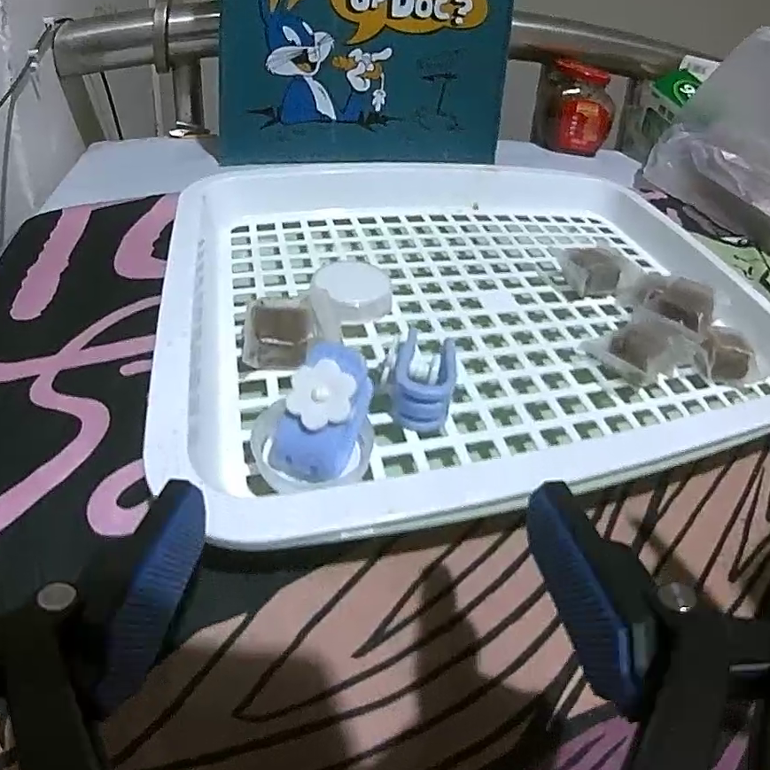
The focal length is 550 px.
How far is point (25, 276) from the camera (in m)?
0.284
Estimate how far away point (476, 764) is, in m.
0.114
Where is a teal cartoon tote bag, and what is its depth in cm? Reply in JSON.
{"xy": [374, 11], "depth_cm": 40.6}
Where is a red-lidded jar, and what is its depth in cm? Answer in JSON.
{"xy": [578, 104], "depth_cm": 51.3}
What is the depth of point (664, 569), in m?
0.164
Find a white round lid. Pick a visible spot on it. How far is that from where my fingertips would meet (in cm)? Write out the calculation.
Where the fingertips would meet: pixel (365, 484), depth ≈ 13.1 cm
White round lid: pixel (352, 294), depth ≈ 24.8 cm
Forward = object depth - fingertip depth = 24.8 - 13.1 = 11.7 cm
Right of the fingertips ≈ -0.6 cm
Down from the fingertips ≈ -5.7 cm
Total distance = √(forward² + right² + down²) = √(11.7² + (-0.6)² + (-5.7)²) = 13.0 cm
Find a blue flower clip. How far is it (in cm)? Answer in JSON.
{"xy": [321, 427], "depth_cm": 16.3}
